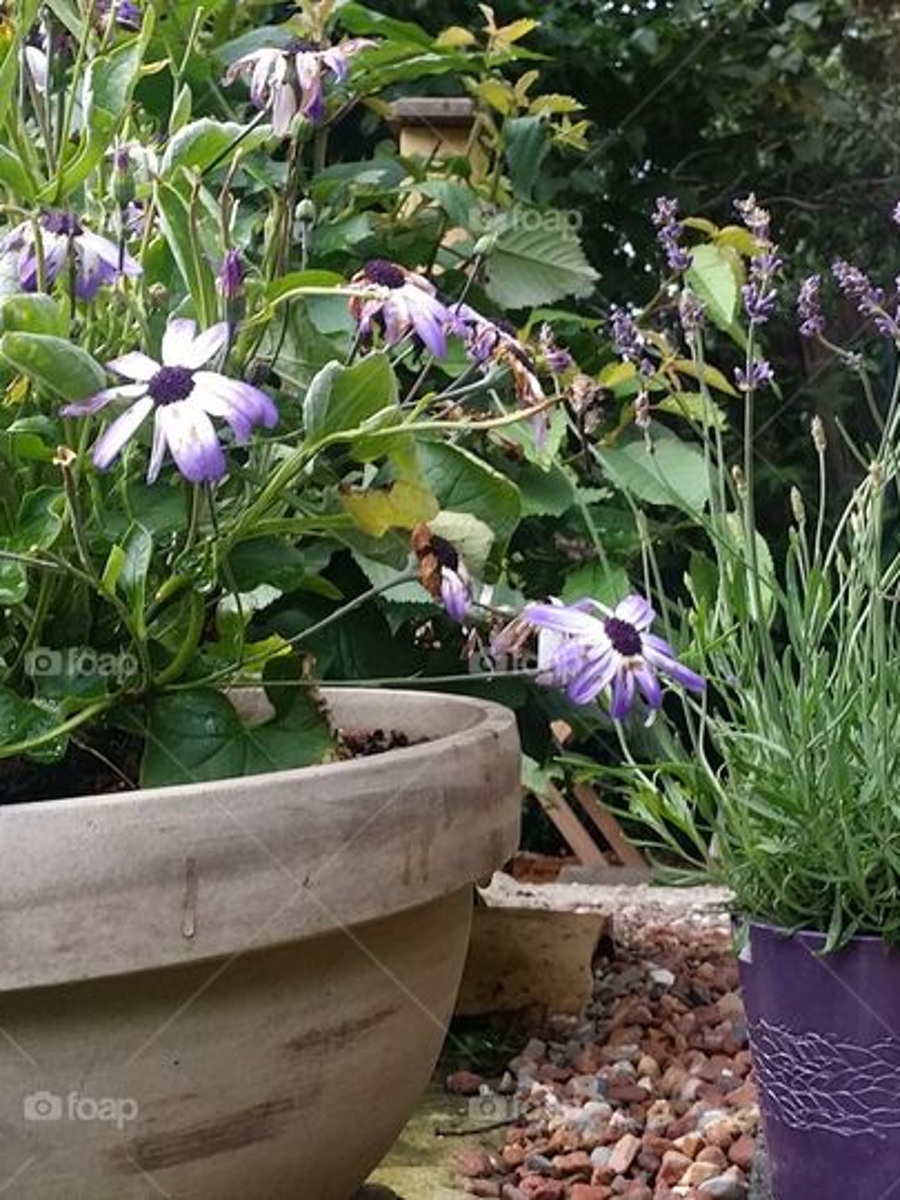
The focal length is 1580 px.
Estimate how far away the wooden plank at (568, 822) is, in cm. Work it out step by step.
Edge pixels: (544, 789), (598, 869)
Physical span: about 22.8 cm
Span in the image = sqrt((598 - 544)^2 + (869 - 789)^2) = 97 px
Distance = focal length * physical span / span in the image = 1580 * 22.8 / 97 = 371.4 cm
